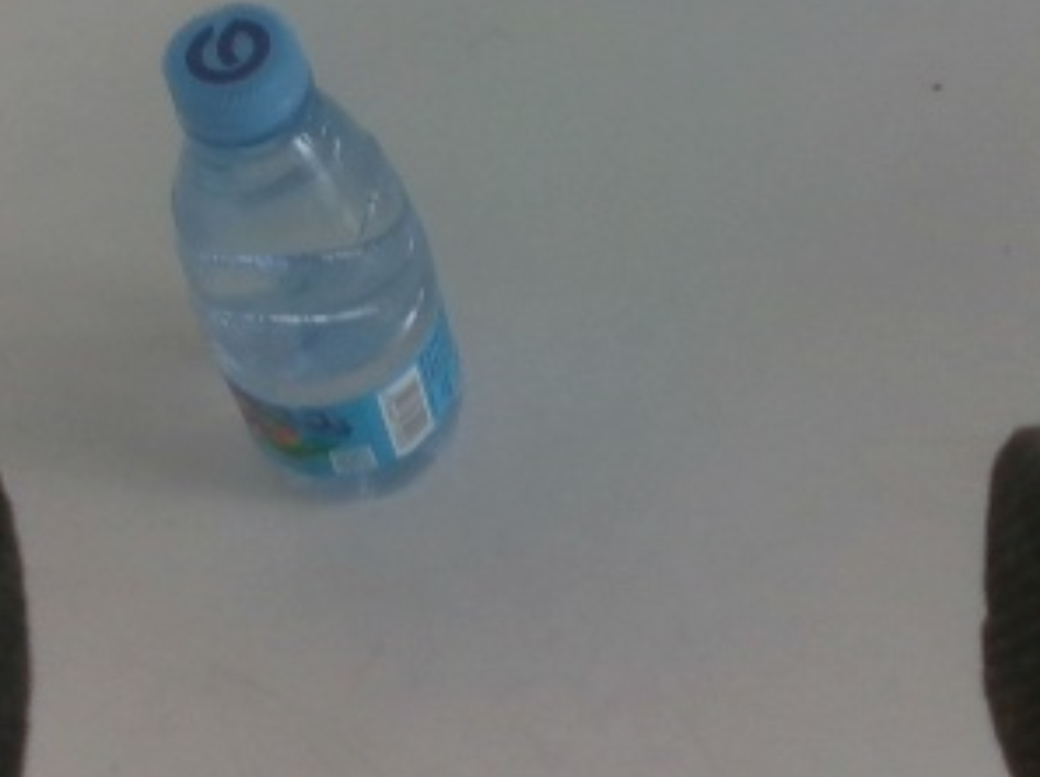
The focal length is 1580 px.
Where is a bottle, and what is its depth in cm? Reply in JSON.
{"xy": [302, 243], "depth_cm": 37.5}
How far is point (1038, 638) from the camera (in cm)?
11.0
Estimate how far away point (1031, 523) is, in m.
0.110
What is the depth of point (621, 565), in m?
0.434
